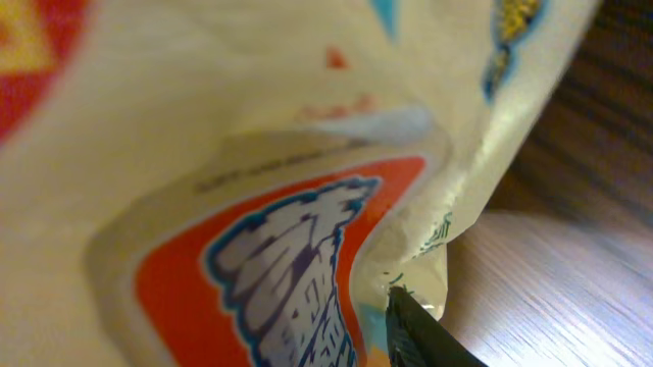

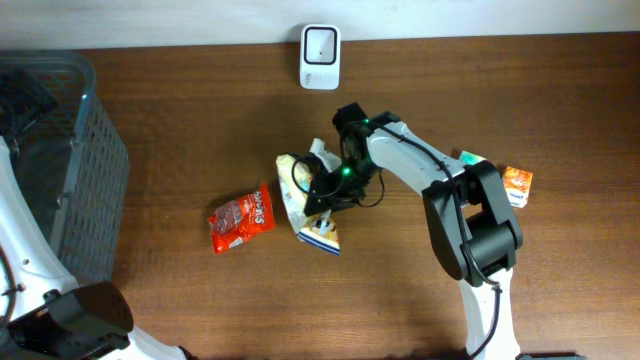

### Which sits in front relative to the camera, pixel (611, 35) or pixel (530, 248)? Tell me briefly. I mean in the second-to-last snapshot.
Pixel (611, 35) is the nearer one.

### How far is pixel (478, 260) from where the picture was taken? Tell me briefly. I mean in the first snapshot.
The camera is 101 mm from pixel (478, 260).

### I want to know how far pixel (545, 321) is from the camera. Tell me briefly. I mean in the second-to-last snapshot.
It's about 92 mm away.

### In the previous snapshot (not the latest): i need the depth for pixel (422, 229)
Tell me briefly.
It's roughly 100 mm from the lens.

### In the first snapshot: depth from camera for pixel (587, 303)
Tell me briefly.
83 mm or so.

